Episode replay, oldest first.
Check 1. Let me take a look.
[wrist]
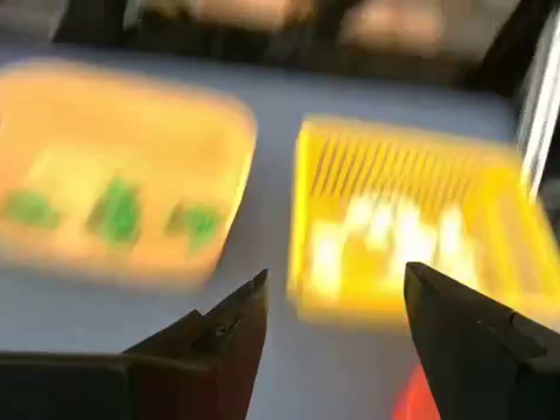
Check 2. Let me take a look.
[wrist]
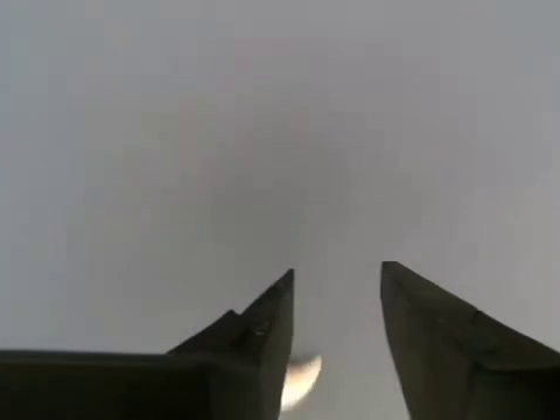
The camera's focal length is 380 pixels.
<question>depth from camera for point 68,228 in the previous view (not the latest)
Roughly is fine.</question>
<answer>about 9in</answer>
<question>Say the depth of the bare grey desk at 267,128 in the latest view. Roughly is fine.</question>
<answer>about 5in</answer>
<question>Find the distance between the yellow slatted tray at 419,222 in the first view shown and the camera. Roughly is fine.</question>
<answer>about 11in</answer>
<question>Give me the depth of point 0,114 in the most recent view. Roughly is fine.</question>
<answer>about 5in</answer>
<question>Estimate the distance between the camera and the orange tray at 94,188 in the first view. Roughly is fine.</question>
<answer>about 10in</answer>
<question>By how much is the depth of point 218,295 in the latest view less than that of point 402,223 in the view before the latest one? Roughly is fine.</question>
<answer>6in</answer>
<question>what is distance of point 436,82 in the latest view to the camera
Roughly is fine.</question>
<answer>about 5in</answer>
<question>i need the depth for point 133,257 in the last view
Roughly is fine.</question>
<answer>about 5in</answer>
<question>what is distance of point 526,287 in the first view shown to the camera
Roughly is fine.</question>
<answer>about 9in</answer>
